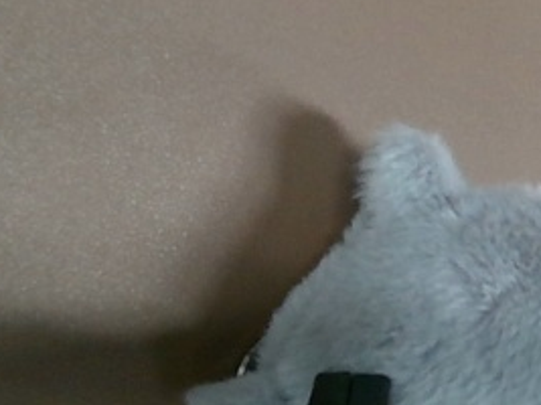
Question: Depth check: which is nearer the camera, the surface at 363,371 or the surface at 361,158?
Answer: surface at 363,371

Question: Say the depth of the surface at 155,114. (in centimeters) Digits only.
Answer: 16.8

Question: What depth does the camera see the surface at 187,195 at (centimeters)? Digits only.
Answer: 17.4

